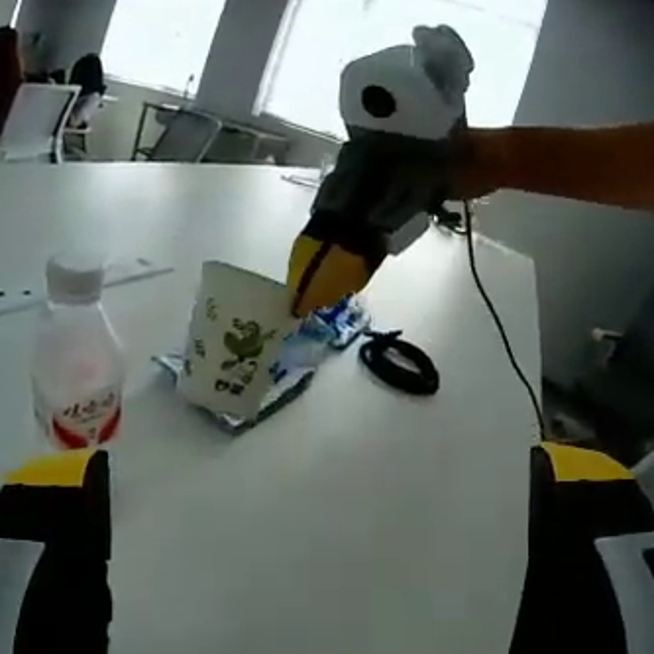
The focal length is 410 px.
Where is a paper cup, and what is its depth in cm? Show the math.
Position in the image: (240, 319)
Endpoints: (190, 330), (278, 350)
Size in the image = √((278 − 190)² + (350 − 330)²) = 90 px
Real size ≈ 5.1 cm
Depth = focal length × real size ÷ size in the image = 410 × 5.1 ÷ 90 = 23.2 cm
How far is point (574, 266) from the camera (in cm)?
208.5
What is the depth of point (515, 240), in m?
2.227
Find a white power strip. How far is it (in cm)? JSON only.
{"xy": [0, 299], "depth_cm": 37.5}
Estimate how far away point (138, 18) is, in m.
3.304
